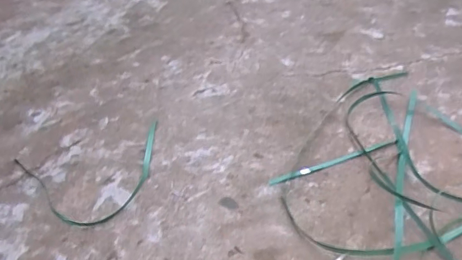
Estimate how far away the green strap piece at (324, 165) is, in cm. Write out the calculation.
Endpoints: (268, 183), (395, 142)
Physical size ≈ 37.5 cm
Apparent size = sqrt((395 - 268)^2 + (183 - 142)^2) = 133 px
Focal length ≈ 430 px
Distance from the camera = focal length * physical size / apparent size = 430 * 37.5 / 133 = 121.2 cm
